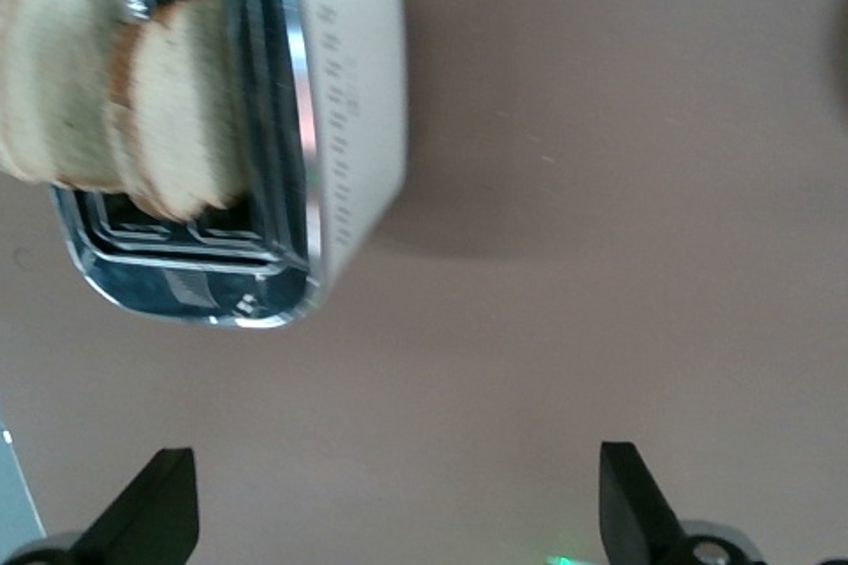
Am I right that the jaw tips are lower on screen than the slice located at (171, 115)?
Yes.
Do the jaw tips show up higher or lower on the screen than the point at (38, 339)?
In the shot, the jaw tips appear lower than the point at (38, 339).
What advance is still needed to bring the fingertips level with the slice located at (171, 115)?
Looking down the gripper's axis, the fingertips are behind the slice located at (171, 115) by 14.5 centimeters.
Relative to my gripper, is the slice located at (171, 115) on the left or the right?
For alignment with the slice located at (171, 115), the direction of travel is left.
